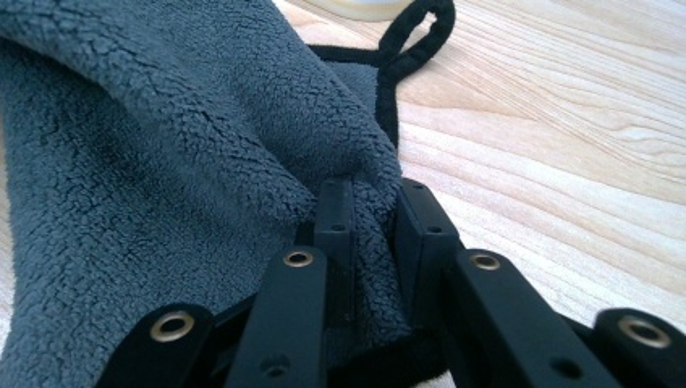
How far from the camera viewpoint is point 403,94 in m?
0.152

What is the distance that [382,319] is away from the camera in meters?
0.082

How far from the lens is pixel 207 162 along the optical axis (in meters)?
0.093

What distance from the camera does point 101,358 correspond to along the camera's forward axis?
0.076 metres

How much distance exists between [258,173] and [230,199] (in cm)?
1.0

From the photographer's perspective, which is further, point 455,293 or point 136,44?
point 136,44

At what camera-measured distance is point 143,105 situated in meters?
0.092

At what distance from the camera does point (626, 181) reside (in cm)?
14.0

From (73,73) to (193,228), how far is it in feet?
0.188

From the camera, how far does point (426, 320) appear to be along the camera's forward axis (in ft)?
0.262

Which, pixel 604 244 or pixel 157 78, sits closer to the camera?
pixel 157 78

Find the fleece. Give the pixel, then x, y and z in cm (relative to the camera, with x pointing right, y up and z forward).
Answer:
(162, 162), at (-5.0, 0.9, 9.8)

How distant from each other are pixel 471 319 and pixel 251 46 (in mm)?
105

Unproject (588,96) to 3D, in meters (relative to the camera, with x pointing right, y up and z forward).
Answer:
(0.115, 0.046, 0.163)

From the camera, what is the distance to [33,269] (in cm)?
8.3

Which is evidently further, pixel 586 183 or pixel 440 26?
pixel 440 26

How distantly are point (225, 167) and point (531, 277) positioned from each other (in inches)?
4.05

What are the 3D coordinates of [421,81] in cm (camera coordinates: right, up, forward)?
(3.6, 5.1, 15.8)
